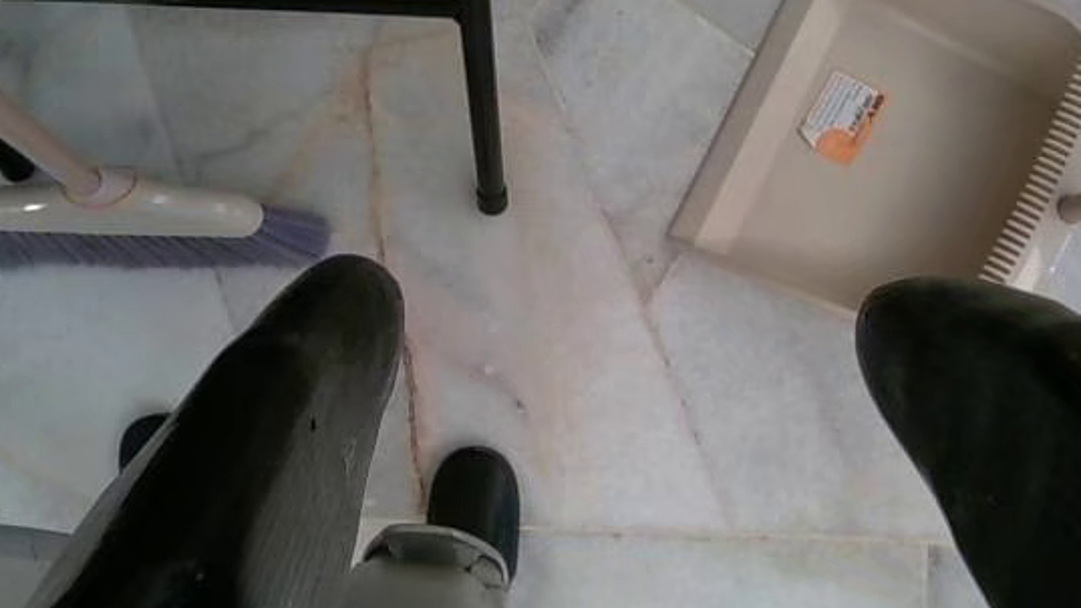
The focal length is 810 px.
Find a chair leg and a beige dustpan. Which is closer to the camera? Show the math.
Chair leg: pixel (472, 9), depth ≈ 48.6 cm
Beige dustpan: pixel (900, 127), depth ≈ 63.3 cm
Depths: 48.6 < 63.3
Closer to the camera: chair leg
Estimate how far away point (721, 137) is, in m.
0.65
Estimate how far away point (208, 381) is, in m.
0.07
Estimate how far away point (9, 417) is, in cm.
68.3
